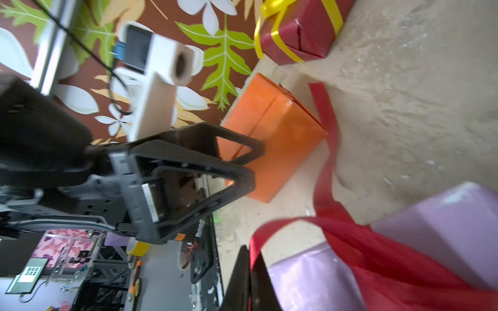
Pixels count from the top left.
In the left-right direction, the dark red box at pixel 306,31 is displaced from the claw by 8.4 cm right.
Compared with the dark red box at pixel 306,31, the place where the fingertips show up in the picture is lower.
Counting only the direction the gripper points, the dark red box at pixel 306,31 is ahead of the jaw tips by 24.1 cm.
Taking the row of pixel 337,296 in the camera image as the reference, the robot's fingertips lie above it.
